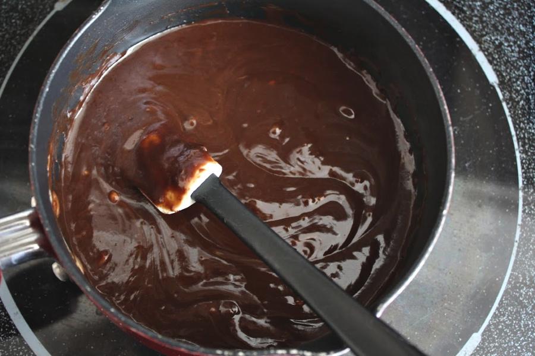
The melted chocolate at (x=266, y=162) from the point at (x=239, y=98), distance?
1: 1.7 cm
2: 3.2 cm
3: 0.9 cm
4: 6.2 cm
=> 2
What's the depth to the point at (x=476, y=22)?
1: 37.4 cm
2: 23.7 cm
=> 1
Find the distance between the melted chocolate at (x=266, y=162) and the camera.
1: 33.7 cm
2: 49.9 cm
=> 1
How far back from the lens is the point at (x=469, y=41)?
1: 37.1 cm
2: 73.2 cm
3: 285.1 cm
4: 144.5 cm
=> 1
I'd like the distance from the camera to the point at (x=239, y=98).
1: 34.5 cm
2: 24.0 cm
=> 1
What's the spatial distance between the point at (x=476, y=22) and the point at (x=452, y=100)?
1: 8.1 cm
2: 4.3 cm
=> 2
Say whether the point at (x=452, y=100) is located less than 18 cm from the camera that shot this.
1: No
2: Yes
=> 1
